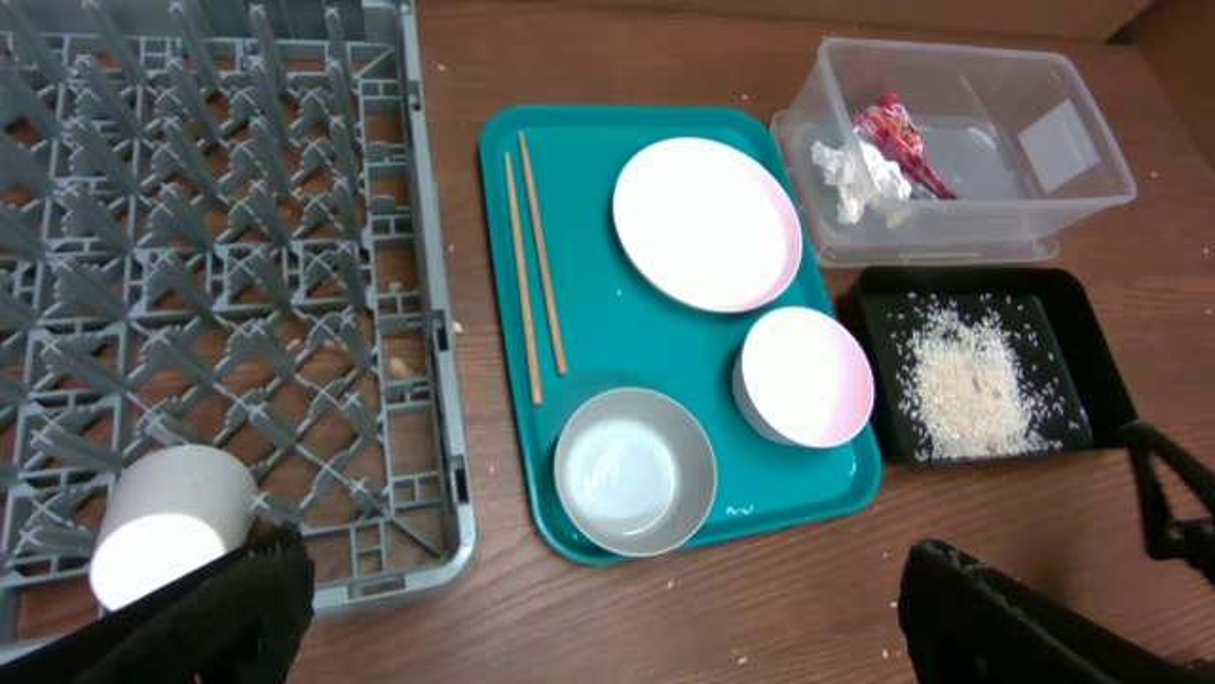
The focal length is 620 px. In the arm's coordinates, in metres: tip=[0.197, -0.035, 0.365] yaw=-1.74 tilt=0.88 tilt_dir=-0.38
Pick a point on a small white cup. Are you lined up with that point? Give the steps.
Small white cup: at (171, 551)
Spot straight below the gripper: (476, 591)
Offset right in the picture ≈ -0.156 m
Offset up in the picture ≈ 0.015 m
Picture right, in the arm's axes = (cos(yaw), sin(yaw)) = (cos(-1.74), sin(-1.74)) = (-0.168, -0.986)
Picture up, in the arm's axes = (-sin(yaw), cos(yaw)) = (0.986, -0.168)
Move = offset right × picture right + offset up × picture up = -0.156 × (-0.168, -0.986) + 0.015 × (0.986, -0.168) = (0.041, 0.151) m
New position = tip + move = (0.197, -0.035) + (0.041, 0.151) = (0.238, 0.116) m
Length of the move = √(0.041² + 0.151²) = 0.156 m
Lined up (within 0.02 m)? 0.156 ≥ 0.02, so no
